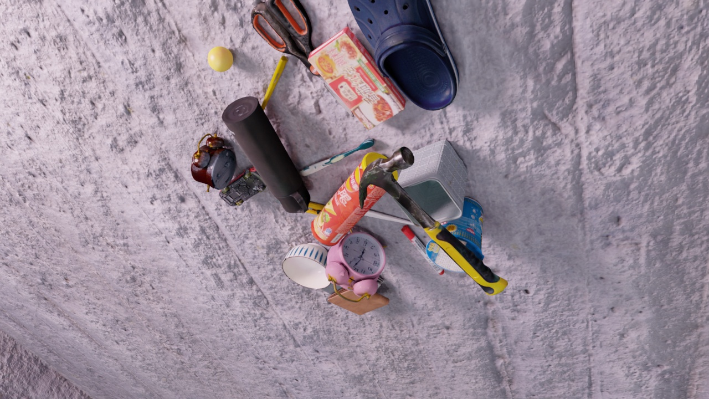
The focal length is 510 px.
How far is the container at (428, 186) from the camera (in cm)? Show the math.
Edges: (442, 140), (442, 223)
Actual size across the view ≈ 13.6 cm
Size in pixels = 223 − 140 = 83 px
Depth = focal length × actual size / size in pixels = 510 × 13.6 / 83 = 83.6 cm
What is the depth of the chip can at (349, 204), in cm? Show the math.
Edges: (387, 156), (318, 241)
Actual size across the view ≈ 20.3 cm
Size in pixels = √((387 − 318)² + (241 − 156)²) = 109 px
Depth = focal length × actual size / size in pixels = 510 × 20.3 / 109 = 95.0 cm
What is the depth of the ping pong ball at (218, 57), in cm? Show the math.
Edges: (207, 58), (233, 58)
Actual size across the view ≈ 4.3 cm
Size in pixels = 233 − 207 = 26 px
Depth = focal length × actual size / size in pixels = 510 × 4.3 / 26 = 84.3 cm
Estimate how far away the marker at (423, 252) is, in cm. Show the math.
Edges: (403, 226), (442, 274)
Actual size across the view ≈ 12.7 cm
Size in pixels = √((442 − 403)² + (274 − 226)²) = 62 px
Depth = focal length × actual size / size in pixels = 510 × 12.7 / 62 = 104.5 cm
